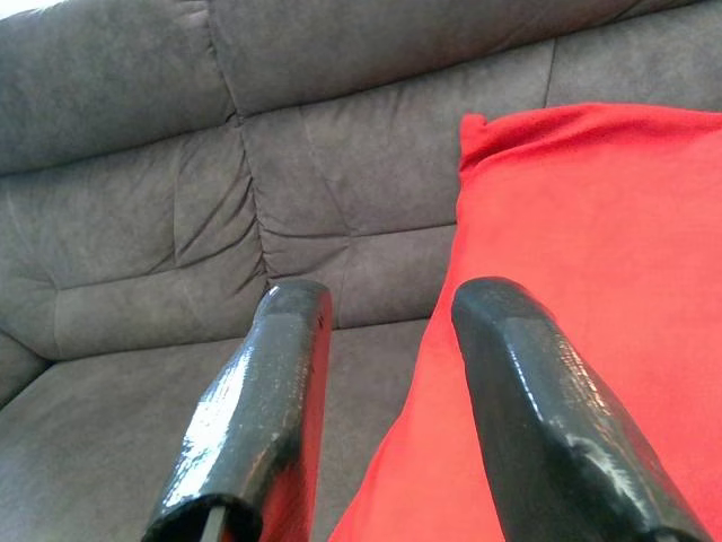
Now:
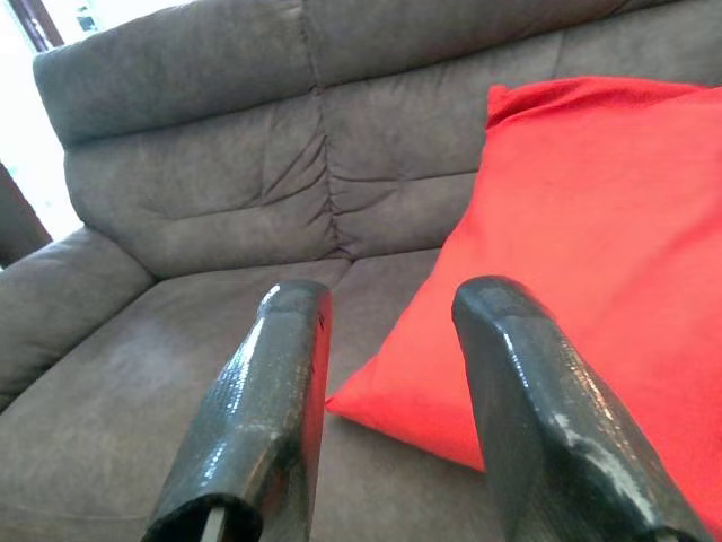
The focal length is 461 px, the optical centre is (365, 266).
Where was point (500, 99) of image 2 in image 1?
[477, 134]
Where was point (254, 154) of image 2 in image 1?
[159, 204]
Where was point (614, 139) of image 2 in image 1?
[646, 197]
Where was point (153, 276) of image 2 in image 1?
[43, 359]
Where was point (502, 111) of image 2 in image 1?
[481, 149]
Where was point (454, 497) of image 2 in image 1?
out of view
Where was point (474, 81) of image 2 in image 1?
[441, 108]
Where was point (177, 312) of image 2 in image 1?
[61, 427]
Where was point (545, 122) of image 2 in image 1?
[540, 165]
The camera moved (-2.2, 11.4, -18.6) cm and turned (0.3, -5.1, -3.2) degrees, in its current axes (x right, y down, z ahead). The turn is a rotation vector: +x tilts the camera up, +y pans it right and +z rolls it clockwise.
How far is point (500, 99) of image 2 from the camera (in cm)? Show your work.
Same point in image 1: (477, 134)
Lens distortion: small
Without the rotation = (477, 134) rotated by (-0.3, 5.1, 3.2) degrees = (529, 141)
Shift in y = 141 - 99 = 42 px
Pixels from centre = 141 - 266 = -125 px
Depth = (focal length * move down - pixels from centre * move ahead) / shift = (461 * 11.4 - (-125) * (-18.6)) / 42 = (5255.4 - 2325) / 42 = 2930.4 / 42 = 69.8 cm
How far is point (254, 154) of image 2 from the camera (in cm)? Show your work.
Same point in image 1: (159, 204)
Lens distortion: small
Without the rotation = (159, 204) rotated by (-0.3, 5.1, 3.2) degrees = (210, 199)
Shift in y = 199 - 154 = 45 px
Pixels from centre = 199 - 266 = -67 px
Depth = (focal length * move down - pixels from centre * move ahead) / shift = (461 * 11.4 - (-67) * (-18.6)) / 45 = (5255.4 - 1246.2) / 45 = 4009.2 / 45 = 89.1 cm
